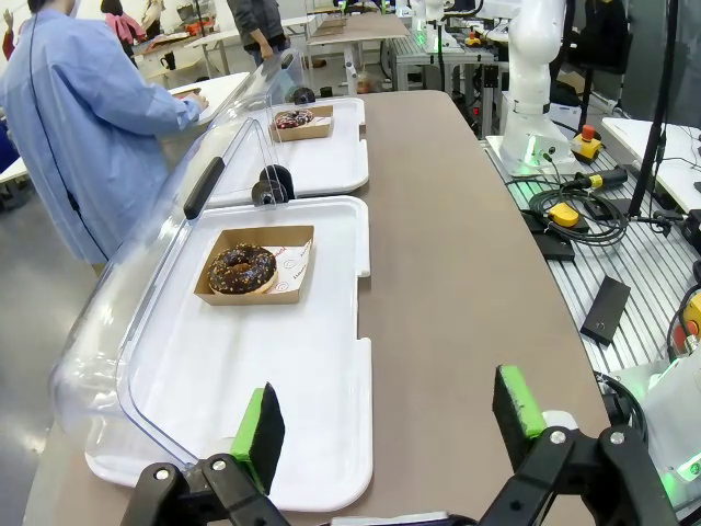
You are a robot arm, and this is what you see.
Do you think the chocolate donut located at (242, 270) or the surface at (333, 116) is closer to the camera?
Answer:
the chocolate donut located at (242, 270)
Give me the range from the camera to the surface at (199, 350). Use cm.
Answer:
around 44.4 cm
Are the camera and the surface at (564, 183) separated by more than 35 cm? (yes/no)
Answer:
yes
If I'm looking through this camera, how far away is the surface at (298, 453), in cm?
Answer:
around 34.2 cm
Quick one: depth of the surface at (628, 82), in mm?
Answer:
around 2580 mm
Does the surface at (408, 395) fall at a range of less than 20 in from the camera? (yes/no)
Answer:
yes
